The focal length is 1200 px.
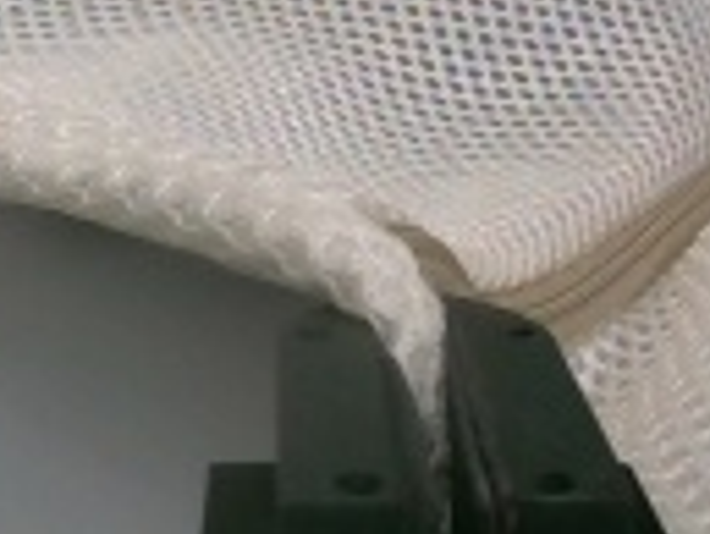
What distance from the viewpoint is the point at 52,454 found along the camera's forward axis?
0.244 metres

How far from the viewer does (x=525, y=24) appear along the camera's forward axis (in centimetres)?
23.7

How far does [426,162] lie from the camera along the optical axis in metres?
0.225

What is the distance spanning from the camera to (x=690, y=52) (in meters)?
0.250

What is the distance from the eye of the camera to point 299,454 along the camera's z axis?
85 millimetres

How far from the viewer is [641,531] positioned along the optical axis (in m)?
0.080
